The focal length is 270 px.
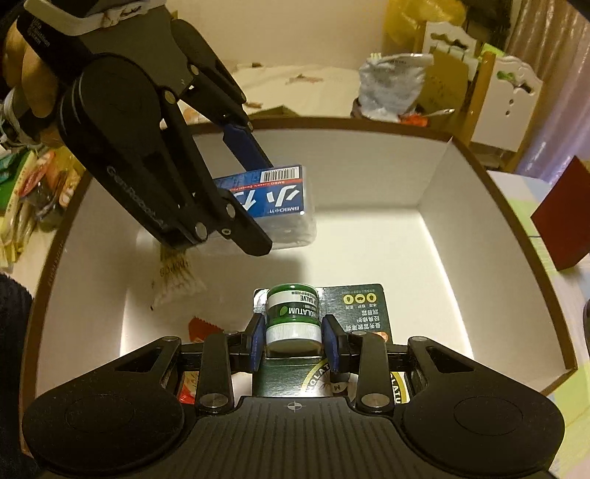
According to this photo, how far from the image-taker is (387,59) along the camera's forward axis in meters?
0.767

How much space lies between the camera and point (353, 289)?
0.147 m

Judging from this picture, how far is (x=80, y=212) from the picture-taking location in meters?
0.171

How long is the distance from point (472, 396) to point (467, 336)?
20.3 centimetres

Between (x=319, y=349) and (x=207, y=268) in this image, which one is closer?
(x=319, y=349)

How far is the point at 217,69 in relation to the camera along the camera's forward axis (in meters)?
0.141

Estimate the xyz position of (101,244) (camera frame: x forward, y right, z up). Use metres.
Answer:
(0.200, -0.168, 0.009)

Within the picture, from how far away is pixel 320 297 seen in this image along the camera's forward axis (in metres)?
0.145

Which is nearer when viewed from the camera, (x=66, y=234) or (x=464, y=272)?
(x=66, y=234)

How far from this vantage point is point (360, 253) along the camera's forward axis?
255 mm

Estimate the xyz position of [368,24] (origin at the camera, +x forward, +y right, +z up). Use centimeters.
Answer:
(103.4, 39.8, 121.5)

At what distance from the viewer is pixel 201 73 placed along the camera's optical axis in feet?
0.412

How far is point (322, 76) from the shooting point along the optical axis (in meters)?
1.202

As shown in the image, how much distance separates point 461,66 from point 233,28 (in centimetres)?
110.2

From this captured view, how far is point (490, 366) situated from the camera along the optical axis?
0.182 metres

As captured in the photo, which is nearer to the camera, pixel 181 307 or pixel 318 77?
pixel 181 307

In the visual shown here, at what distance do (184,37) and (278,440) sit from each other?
180 mm

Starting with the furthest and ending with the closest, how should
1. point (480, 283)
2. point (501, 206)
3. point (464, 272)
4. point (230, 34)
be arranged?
point (230, 34), point (464, 272), point (480, 283), point (501, 206)

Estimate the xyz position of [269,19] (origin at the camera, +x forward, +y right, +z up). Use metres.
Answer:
(1.023, -0.123, 1.200)

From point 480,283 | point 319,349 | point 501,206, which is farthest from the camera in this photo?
point 480,283

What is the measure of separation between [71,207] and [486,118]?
1129 millimetres

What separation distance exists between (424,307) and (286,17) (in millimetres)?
1490

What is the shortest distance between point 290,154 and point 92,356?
0.239m
